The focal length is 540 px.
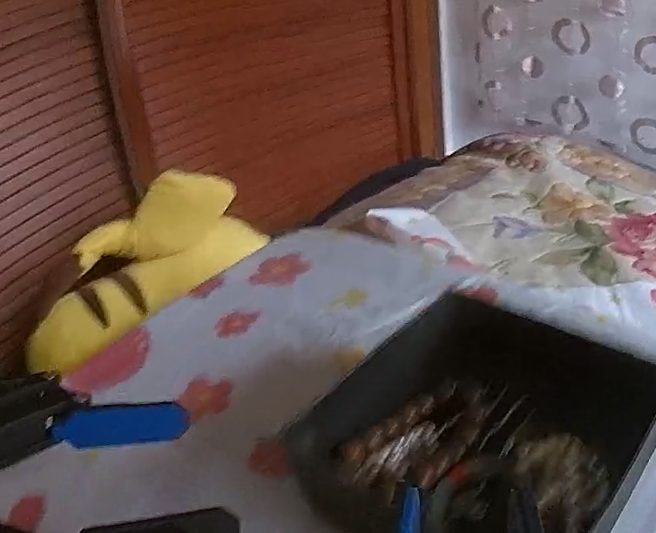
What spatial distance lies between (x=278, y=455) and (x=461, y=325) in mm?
121

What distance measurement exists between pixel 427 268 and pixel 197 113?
0.669 metres

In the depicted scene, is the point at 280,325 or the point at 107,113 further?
the point at 107,113

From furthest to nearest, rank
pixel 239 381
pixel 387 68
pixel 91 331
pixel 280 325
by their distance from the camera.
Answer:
pixel 387 68, pixel 91 331, pixel 280 325, pixel 239 381

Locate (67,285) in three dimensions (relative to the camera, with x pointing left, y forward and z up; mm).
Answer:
(344, 646, -9)

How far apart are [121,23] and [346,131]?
1.956ft

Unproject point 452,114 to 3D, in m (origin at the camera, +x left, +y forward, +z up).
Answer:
(-0.526, 2.317, 0.697)

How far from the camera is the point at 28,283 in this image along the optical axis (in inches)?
31.33

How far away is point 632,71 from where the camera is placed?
1.663 meters

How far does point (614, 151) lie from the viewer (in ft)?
6.069

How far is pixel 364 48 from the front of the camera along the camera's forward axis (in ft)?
3.866

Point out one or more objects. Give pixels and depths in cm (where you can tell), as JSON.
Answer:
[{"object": "wooden panel", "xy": [31, 0]}, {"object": "yellow striped plush toy", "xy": [153, 279], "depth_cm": 71.1}]

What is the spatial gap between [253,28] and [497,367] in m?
0.895

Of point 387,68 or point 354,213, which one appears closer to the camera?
point 354,213

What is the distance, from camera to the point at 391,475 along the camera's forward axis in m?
0.226

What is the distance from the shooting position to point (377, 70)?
1.229 m

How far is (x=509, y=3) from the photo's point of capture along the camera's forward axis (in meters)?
1.896

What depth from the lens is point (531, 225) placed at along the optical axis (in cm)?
100.2
